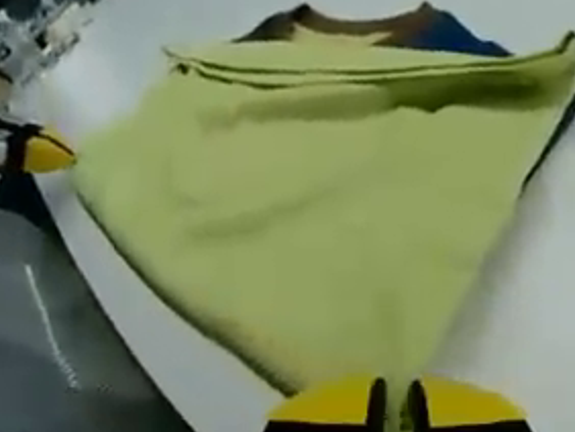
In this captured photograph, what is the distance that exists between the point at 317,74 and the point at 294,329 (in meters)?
0.152

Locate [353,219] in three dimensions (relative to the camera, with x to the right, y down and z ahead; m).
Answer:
(0.026, 0.001, 0.171)

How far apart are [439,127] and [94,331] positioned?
227 mm

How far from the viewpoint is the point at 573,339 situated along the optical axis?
4.35 inches

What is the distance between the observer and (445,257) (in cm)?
13.6

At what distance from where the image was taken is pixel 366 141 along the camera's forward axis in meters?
0.202

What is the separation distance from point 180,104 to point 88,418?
0.230 m

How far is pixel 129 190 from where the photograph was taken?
28.4 centimetres

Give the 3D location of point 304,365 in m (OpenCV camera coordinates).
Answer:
(0.004, 0.052, 0.144)

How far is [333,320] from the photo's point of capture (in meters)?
0.147

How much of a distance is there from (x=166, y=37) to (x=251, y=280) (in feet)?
1.471

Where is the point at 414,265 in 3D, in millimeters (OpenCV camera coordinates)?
(42, 17, 138)

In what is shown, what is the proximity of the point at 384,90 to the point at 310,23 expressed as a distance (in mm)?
147

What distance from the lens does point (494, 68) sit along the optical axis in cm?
16.3

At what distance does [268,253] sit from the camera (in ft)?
0.619

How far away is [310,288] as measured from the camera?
0.532ft

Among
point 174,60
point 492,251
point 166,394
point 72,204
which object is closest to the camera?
point 492,251

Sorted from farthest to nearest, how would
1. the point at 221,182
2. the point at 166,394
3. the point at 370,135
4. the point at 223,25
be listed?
the point at 223,25 → the point at 221,182 → the point at 370,135 → the point at 166,394

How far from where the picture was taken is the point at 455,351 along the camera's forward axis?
5.15 inches

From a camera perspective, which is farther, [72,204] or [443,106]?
[72,204]

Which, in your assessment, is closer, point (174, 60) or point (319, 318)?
point (319, 318)

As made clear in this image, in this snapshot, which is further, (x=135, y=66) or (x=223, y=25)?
(x=135, y=66)

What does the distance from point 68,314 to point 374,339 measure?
0.229m
